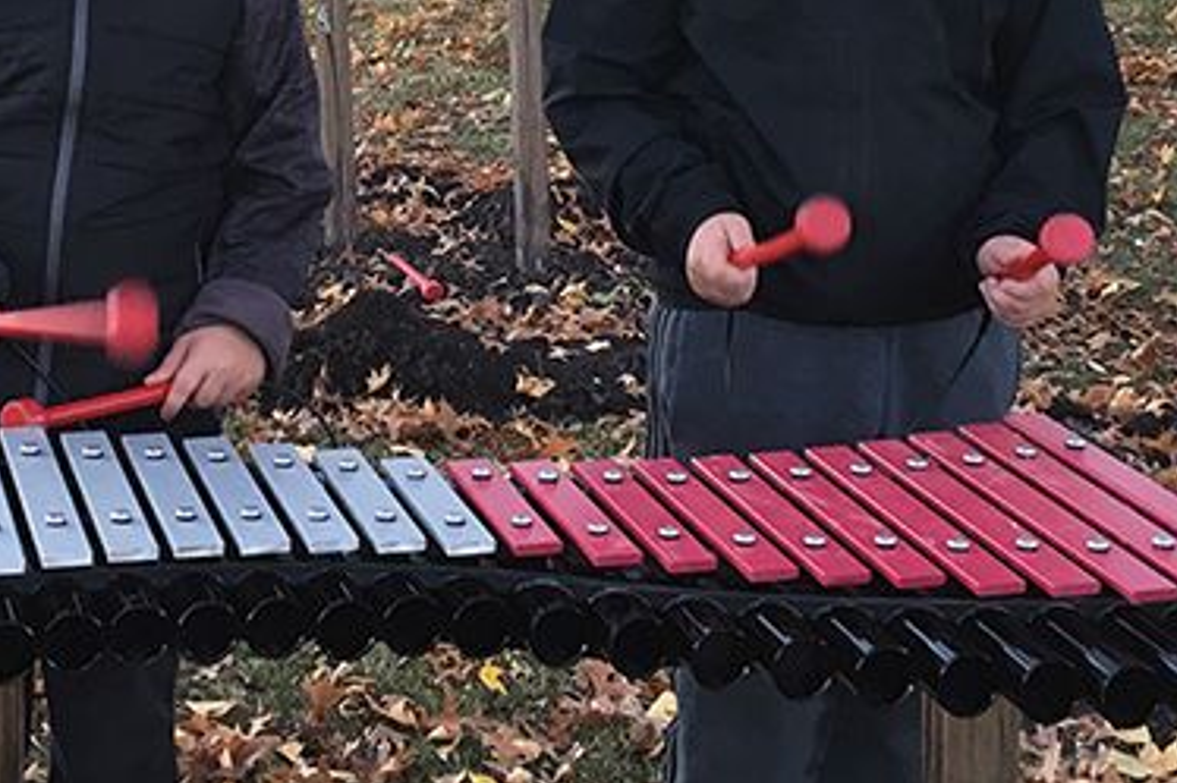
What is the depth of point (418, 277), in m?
7.62
